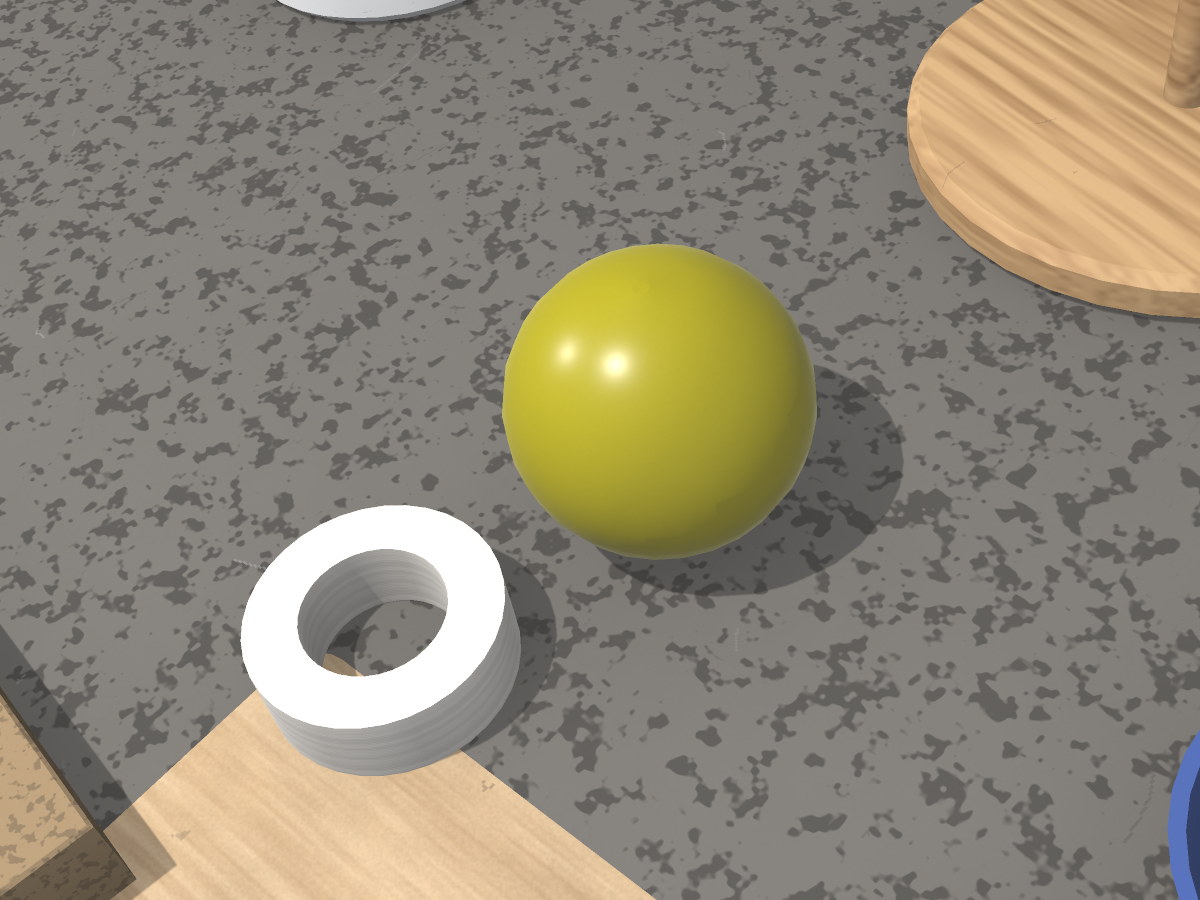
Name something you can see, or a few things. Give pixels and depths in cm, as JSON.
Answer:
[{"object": "ball", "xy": [659, 401], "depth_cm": 29.3}]

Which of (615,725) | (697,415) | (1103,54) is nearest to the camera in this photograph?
(697,415)

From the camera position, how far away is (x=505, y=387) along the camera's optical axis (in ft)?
1.044

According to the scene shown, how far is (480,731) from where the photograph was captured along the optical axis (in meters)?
0.318

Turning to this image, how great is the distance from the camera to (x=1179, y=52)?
1.263 feet

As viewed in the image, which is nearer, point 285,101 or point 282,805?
point 282,805

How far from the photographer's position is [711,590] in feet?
1.096

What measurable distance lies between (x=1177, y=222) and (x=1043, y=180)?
0.113ft

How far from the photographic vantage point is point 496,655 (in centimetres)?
31.3

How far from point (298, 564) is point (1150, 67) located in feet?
0.846

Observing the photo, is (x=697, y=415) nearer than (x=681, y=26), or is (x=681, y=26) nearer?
(x=697, y=415)

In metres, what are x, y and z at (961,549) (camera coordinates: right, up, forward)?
(0.078, -0.022, 0.332)

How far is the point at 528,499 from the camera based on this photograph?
358 millimetres

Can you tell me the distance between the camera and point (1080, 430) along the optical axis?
349 mm

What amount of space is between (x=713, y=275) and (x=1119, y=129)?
0.148m

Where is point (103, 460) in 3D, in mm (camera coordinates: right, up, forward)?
(-125, -3, 385)

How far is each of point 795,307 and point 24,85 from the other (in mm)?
277

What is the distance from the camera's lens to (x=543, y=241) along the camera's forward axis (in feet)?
1.367
